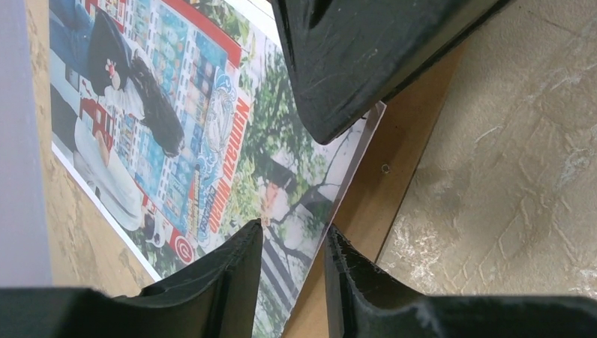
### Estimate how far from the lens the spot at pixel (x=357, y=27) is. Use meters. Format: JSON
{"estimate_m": 0.063}

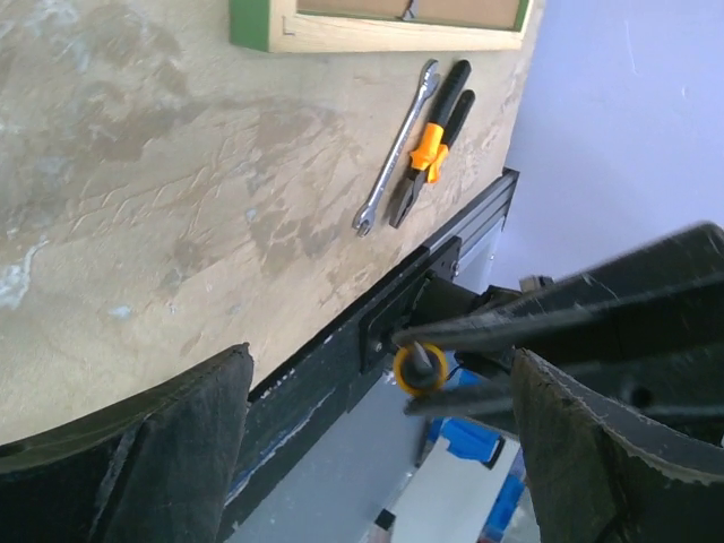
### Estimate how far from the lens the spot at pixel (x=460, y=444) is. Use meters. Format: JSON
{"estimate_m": 0.990}

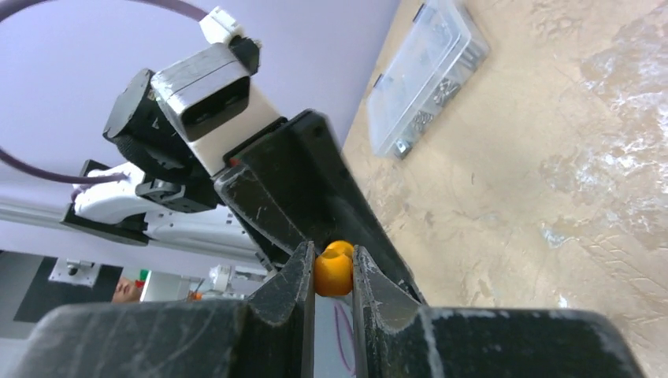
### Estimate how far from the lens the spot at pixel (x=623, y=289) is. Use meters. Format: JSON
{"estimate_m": 0.207}

